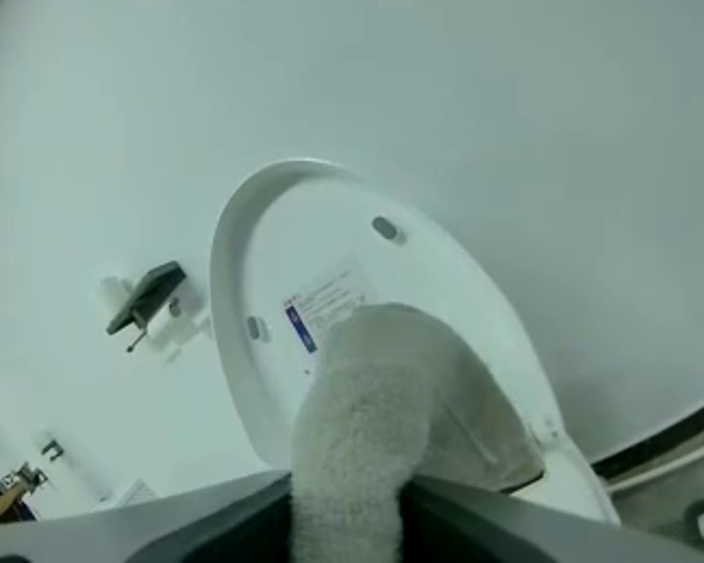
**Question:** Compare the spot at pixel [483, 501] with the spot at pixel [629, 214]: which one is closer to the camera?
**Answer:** the spot at pixel [483, 501]

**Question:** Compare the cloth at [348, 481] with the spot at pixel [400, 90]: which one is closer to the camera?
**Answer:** the cloth at [348, 481]

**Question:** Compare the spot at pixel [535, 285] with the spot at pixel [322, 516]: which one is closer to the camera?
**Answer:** the spot at pixel [322, 516]

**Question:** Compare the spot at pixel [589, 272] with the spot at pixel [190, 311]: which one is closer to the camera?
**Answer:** the spot at pixel [589, 272]

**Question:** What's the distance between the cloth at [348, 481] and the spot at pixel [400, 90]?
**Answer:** around 579 millimeters

